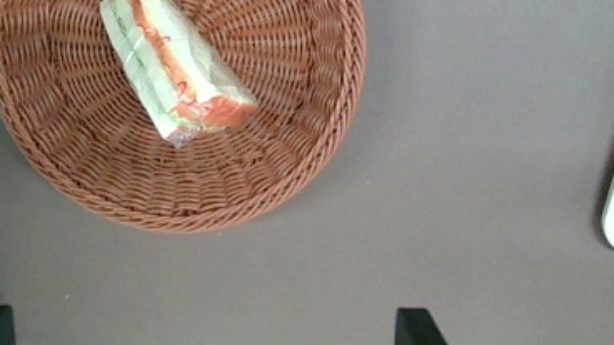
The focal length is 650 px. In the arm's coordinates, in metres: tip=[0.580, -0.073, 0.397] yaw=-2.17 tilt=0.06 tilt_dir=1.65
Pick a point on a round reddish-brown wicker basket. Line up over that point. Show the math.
Round reddish-brown wicker basket: pixel (306, 152)
Going straight down, the gripper lands at: (261, 80)
Gap right in the image ≈ 0.036 m
Gap up in the image ≈ -0.053 m
Image right, in the arm's axes = (cos(yaw), sin(yaw)) = (cos(-2.17), sin(-2.17)) = (-0.564, -0.826)
Image up, in the arm's axes = (-sin(yaw), cos(yaw)) = (0.826, -0.564)
Move = gap right × image right + gap up × image up = 0.036 × (-0.564, -0.826) + (-0.053) × (0.826, -0.564) = (-0.064, 0.000) m
Target = tip + move = (0.580, -0.073) + (-0.064, 0.000) = (0.516, -0.073) m
Distance to move = √((-0.064)² + 0.000²) = 0.064 m
Lined up already (within 0.02 m)? 0.064 ≥ 0.02, so no
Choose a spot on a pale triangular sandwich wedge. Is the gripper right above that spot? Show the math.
Pale triangular sandwich wedge: pixel (174, 54)
Going straight down, the gripper lands at: (261, 80)
Gap right in the image ≈ -0.057 m
Gap up in the image ≈ 0.032 m
Image right, in the arm's axes = (cos(yaw), sin(yaw)) = (cos(-2.17), sin(-2.17)) = (-0.564, -0.826)
Image up, in the arm's axes = (-sin(yaw), cos(yaw)) = (0.826, -0.564)
Move = gap right × image right + gap up × image up = -0.057 × (-0.564, -0.826) + 0.032 × (0.826, -0.564) = (0.059, 0.029) m
Target = tip + move = (0.580, -0.073) + (0.059, 0.029) = (0.639, -0.044) m
Distance to move = √(0.059² + 0.029²) = 0.066 m
Lined up (within 0.02 m)? 0.066 ≥ 0.02, so no
